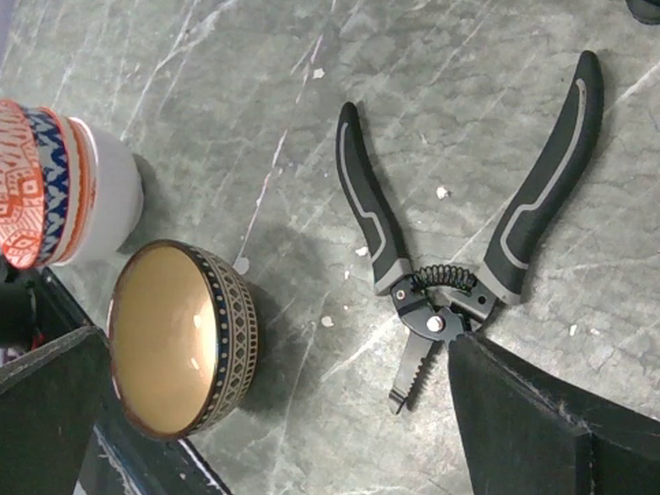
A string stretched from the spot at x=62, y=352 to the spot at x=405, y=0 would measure 25.9 cm.
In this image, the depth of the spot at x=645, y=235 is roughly 22.8 cm.
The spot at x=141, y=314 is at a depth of 36.6 cm.
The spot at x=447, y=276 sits 27.5 cm from the camera.
